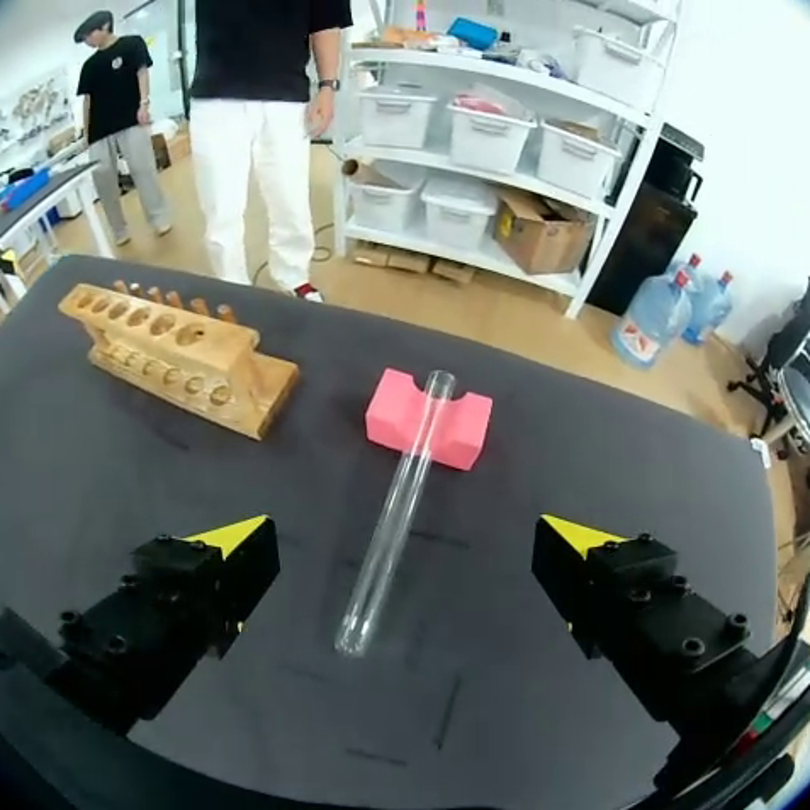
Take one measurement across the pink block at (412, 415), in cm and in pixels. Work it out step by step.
True size ≈ 8.0 cm
Opposite edges: (368, 402), (484, 436)
Apparent size = sqrt((484 - 368)^2 + (436 - 402)^2) = 121 px
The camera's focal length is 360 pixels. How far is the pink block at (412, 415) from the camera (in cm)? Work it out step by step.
Depth = focal length * true size / apparent size = 360 * 8.0 / 121 = 23.8 cm
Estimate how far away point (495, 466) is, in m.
0.26
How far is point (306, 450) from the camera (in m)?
0.25
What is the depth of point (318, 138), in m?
2.70
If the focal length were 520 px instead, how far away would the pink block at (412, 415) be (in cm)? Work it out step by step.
Depth = focal length * true size / apparent size = 520 * 8.0 / 121 = 34.4 cm
